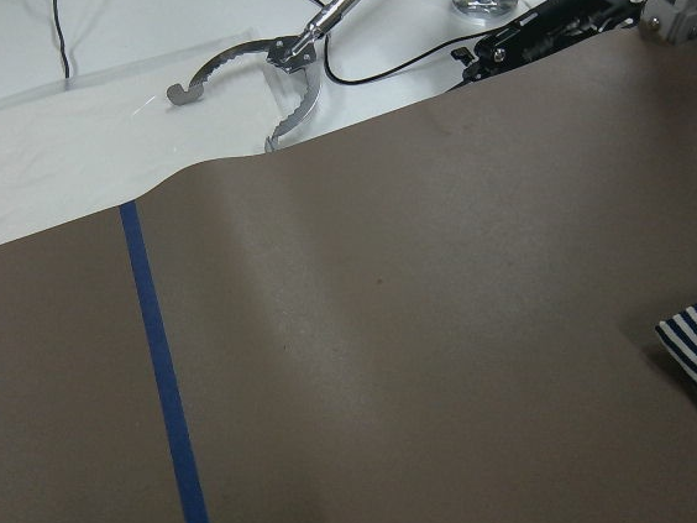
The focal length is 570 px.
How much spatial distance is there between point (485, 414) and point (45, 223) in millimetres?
398

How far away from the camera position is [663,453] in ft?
0.828

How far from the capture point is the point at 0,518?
26.0cm

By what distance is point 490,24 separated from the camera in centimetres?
58.9

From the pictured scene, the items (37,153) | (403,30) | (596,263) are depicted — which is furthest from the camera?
(403,30)

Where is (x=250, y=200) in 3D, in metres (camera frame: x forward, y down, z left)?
(0.347, -0.037, 0.059)

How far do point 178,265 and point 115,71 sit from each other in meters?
0.362

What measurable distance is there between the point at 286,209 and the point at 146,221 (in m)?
0.085

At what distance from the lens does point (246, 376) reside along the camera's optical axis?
287 millimetres

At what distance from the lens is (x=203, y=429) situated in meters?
0.275

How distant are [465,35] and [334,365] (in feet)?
1.402

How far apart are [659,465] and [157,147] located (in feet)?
1.498

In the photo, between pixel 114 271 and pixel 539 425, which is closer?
pixel 539 425

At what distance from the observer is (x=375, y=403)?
0.275 m

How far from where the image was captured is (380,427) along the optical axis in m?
0.268

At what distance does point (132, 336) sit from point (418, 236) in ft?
0.540

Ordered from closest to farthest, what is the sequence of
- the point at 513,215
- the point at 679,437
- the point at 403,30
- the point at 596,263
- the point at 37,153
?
the point at 679,437
the point at 596,263
the point at 513,215
the point at 37,153
the point at 403,30

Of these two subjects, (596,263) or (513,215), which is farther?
(513,215)

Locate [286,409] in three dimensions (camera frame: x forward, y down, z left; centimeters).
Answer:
(27.6, 7.2, 3.0)

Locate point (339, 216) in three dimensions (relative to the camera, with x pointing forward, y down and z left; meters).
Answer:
(0.337, -0.026, 0.005)

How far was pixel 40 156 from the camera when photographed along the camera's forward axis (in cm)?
52.7

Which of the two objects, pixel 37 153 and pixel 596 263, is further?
pixel 37 153

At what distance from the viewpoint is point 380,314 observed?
0.986 feet
